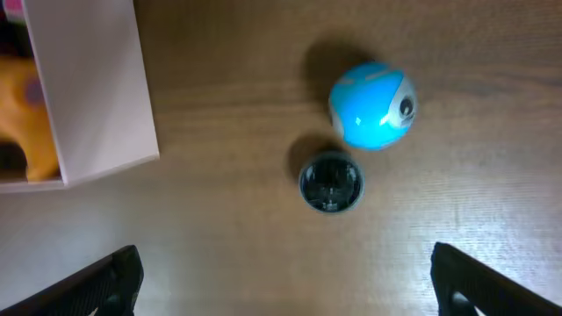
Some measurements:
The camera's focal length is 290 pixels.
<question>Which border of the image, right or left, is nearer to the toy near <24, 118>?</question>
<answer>Left</answer>
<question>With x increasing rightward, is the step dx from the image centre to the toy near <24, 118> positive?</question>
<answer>No</answer>
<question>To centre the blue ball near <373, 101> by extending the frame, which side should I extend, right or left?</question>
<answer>Right</answer>
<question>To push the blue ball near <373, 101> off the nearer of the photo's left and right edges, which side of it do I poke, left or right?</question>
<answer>Left</answer>
